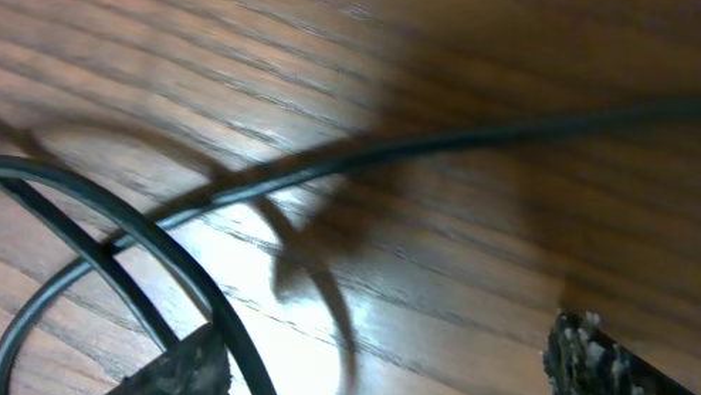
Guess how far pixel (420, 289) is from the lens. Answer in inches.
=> 4.0 in
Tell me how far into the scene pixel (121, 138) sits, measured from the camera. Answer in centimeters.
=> 10.7 cm
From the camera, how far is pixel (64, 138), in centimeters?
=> 11.0 cm
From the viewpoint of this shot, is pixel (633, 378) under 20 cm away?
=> yes
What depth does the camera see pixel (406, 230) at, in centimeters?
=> 9.9 cm
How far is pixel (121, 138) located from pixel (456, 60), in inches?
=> 3.0 in
